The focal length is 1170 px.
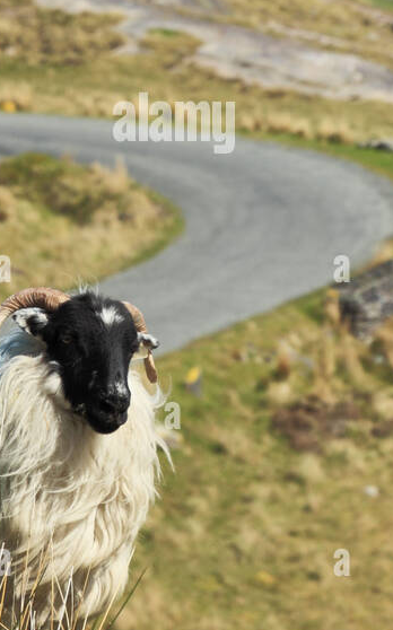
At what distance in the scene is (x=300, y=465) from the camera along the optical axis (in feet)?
65.4

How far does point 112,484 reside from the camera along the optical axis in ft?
24.4

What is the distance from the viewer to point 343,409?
2190 cm

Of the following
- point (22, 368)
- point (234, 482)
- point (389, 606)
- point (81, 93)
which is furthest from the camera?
point (81, 93)

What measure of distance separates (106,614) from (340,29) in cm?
6137

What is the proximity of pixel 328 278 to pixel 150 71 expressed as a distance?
22.7 metres

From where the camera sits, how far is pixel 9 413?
23.4 ft

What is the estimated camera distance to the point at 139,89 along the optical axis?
144 ft

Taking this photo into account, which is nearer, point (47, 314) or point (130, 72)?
point (47, 314)

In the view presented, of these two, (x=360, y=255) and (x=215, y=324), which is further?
(x=360, y=255)

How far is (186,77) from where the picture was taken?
151 ft

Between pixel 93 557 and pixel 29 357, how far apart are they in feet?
4.31

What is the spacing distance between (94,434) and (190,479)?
472 inches

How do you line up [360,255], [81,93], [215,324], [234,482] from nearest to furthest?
[234,482] → [215,324] → [360,255] → [81,93]

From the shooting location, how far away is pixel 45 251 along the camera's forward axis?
87.1 feet

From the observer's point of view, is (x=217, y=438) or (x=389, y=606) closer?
(x=389, y=606)

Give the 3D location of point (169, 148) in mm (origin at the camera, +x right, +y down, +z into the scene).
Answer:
(-843, -5297, 36936)

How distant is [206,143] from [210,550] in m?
21.9

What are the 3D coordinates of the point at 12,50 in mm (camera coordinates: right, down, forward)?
(-7672, -11031, 47892)

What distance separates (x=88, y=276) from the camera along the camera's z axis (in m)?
24.0

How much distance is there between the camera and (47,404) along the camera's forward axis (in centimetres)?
719

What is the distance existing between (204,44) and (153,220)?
77.7 ft

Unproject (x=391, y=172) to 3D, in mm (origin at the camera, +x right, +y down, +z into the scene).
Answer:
(5845, -4287, 34983)
